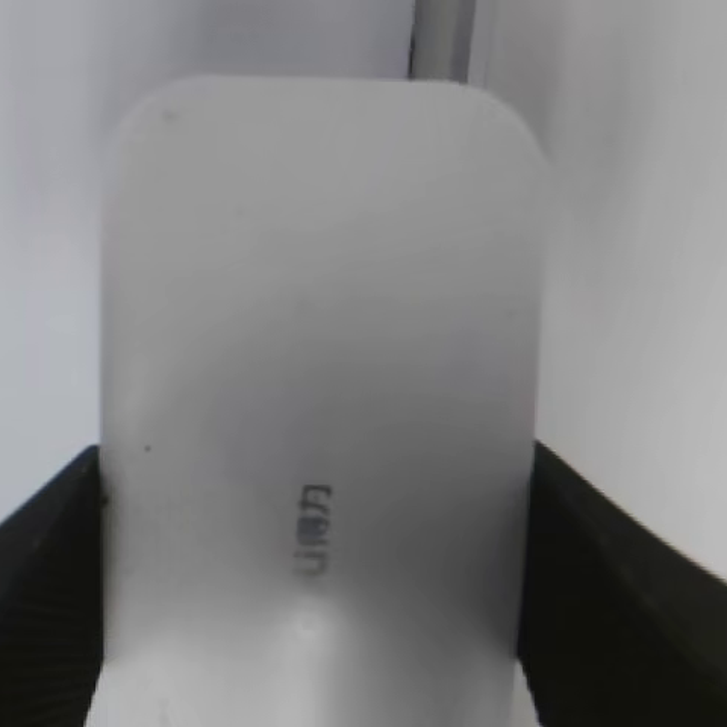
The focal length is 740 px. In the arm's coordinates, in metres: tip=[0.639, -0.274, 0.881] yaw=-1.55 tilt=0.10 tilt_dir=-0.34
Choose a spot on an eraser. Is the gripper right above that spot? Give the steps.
Eraser: pixel (321, 380)
Where the gripper would land: (309, 491)
Offset right in the image ~ 0.001 m
Offset up in the image ~ 0.025 m
Image right, in the arm's axes = (cos(yaw), sin(yaw)) = (cos(-1.55), sin(-1.55)) = (0.021, -1.000)
Image up, in the arm's axes = (-sin(yaw), cos(yaw)) = (1.000, 0.021)
Move = offset right * image right + offset up * image up = 0.001 * (0.021, -1.000) + 0.025 * (1.000, 0.021) = (0.025, 0.000) m
Goal = tip + move = (0.639, -0.274) + (0.025, 0.000) = (0.664, -0.274) m
Distance to move = sqrt(0.025**2 + 0.000**2) = 0.025 m
Lined up (within 0.02 m)? 0.025 >= 0.02, so no
